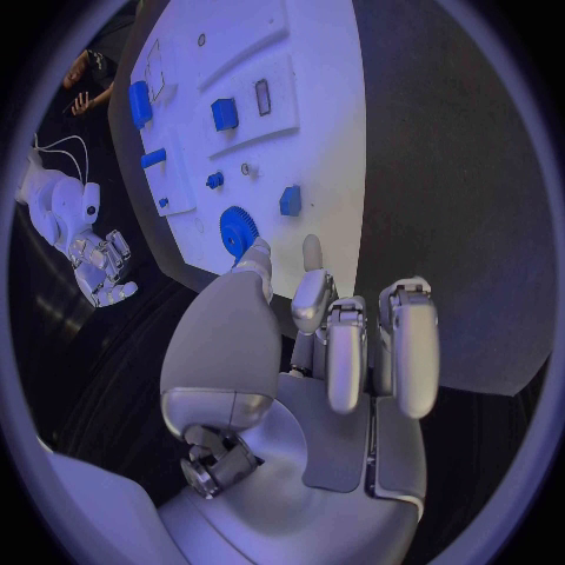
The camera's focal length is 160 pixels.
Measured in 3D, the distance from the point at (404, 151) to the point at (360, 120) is 3.7 centimeters.
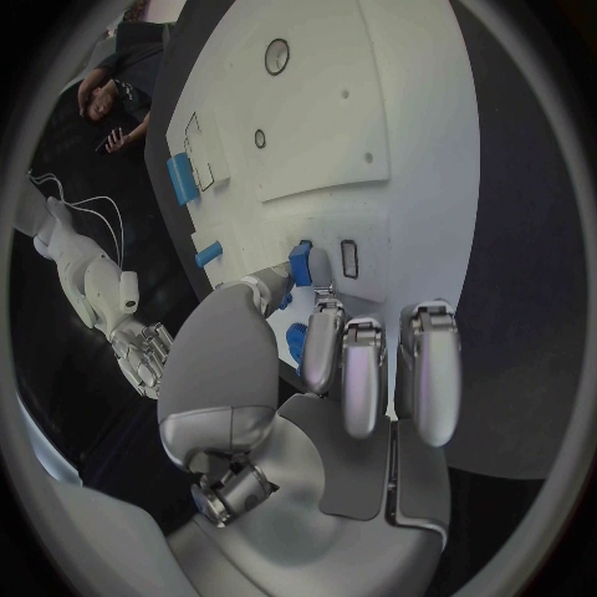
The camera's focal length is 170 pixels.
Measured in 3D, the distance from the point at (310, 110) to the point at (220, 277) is 24.3 centimeters.
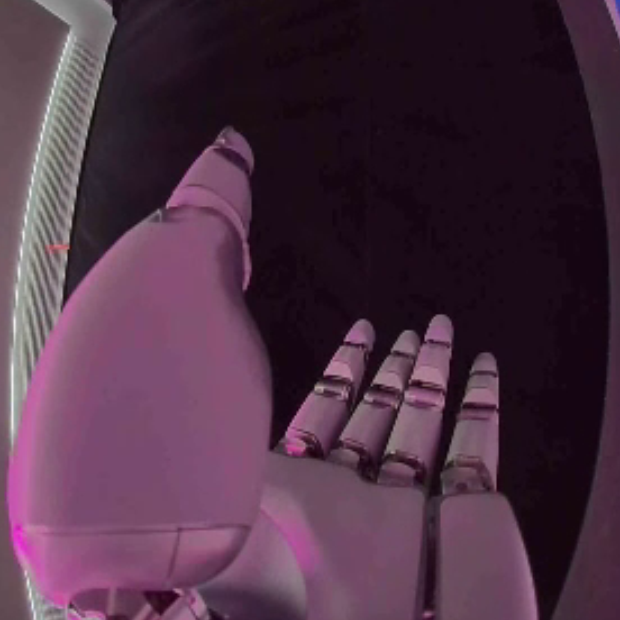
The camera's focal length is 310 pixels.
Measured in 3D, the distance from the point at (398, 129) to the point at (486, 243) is 22.7 centimeters.
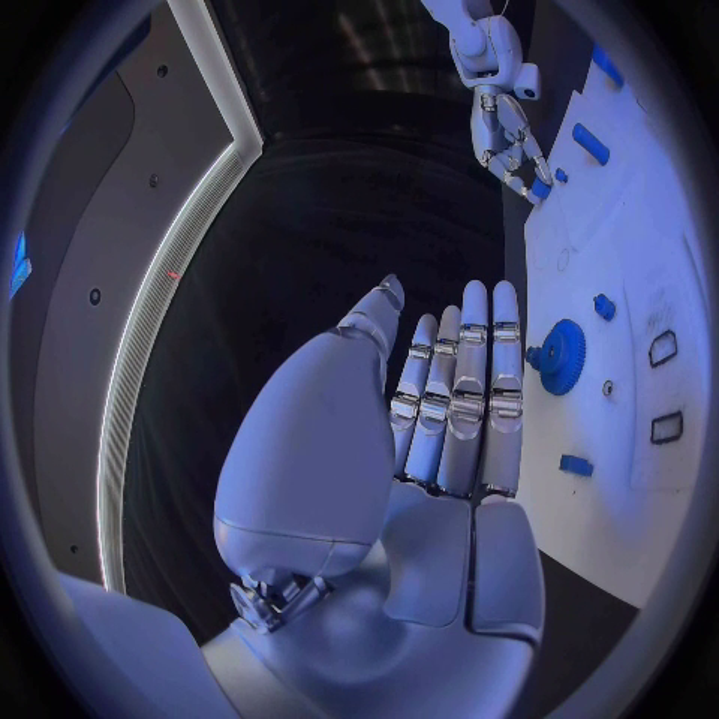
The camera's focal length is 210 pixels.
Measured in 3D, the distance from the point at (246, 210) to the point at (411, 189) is 90.7 centimeters.
